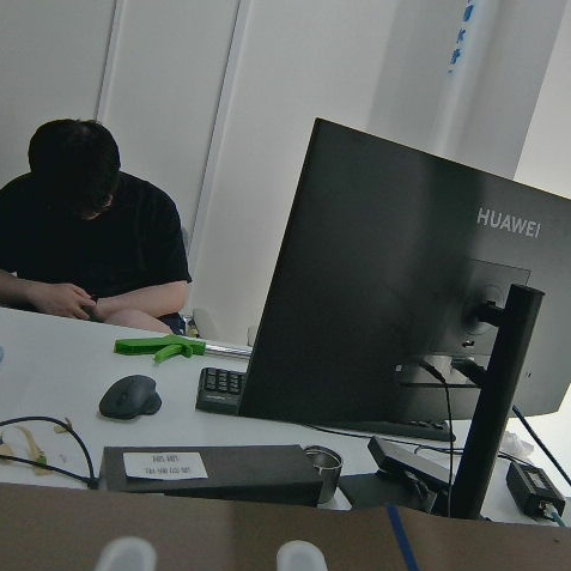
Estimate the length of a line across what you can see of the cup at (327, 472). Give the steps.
Actual size ≈ 6.2 cm
Edge pixels: (320, 445), (333, 493)
Size in the image = sqrt((333 - 320)^2 + (493 - 445)^2) = 50 px
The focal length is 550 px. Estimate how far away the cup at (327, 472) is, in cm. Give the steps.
Depth = focal length * actual size / size in the image = 550 * 6.2 / 50 = 68.2 cm
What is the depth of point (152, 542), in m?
0.420
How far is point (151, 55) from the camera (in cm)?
207.9
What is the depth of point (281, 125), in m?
2.260
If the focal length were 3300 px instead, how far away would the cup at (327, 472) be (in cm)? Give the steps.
Depth = focal length * actual size / size in the image = 3300 * 6.2 / 50 = 409.2 cm
